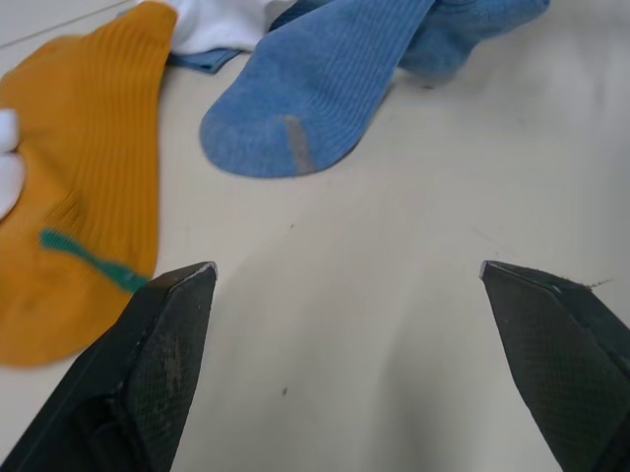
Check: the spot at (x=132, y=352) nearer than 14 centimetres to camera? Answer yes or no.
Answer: yes
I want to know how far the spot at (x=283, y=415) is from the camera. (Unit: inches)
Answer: About 4.9 inches from the camera.
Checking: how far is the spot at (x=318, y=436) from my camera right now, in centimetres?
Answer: Estimated at 12.1 centimetres.
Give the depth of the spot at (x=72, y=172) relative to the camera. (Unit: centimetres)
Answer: Estimated at 16.7 centimetres.
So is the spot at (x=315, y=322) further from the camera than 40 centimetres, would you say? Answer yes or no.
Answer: no
